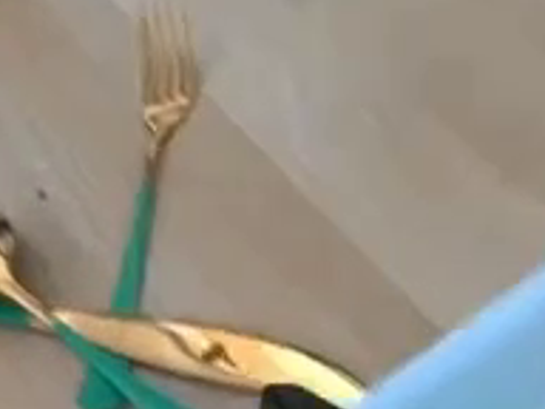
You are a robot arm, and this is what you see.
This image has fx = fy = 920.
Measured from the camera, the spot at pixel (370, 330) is 29.8 cm away.
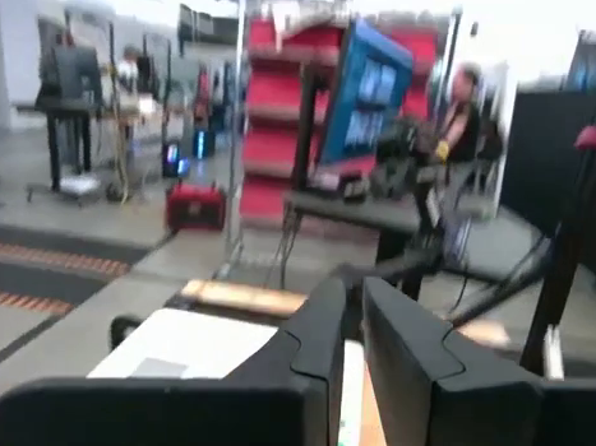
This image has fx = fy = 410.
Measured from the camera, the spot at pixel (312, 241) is 312.4 cm away.
